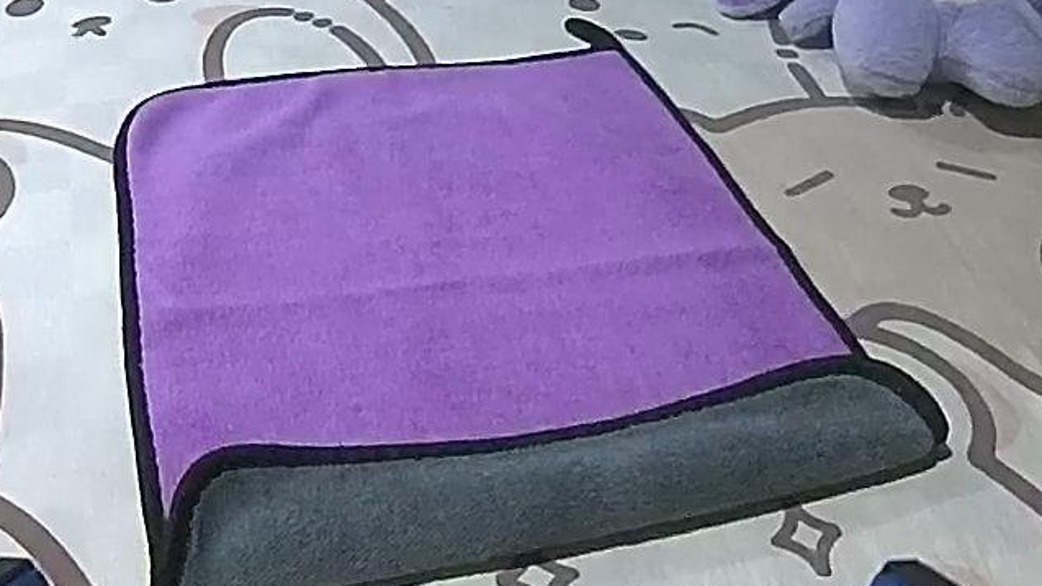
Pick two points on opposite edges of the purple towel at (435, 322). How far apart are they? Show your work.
Actual span ≈ 30.2 cm
Endpoints: (123, 365), (806, 271)
Span in the image = √((806 − 123)² + (365 − 271)²) = 689 px
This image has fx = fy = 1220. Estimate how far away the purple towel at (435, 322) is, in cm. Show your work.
Depth = focal length × actual span / span in the image = 1220 × 30.2 / 689 = 53.5 cm
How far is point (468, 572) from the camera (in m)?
0.407
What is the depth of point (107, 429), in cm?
44.7
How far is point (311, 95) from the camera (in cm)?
63.4
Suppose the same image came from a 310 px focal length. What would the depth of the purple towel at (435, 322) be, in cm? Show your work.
Depth = focal length × actual span / span in the image = 310 × 30.2 / 689 = 13.6 cm
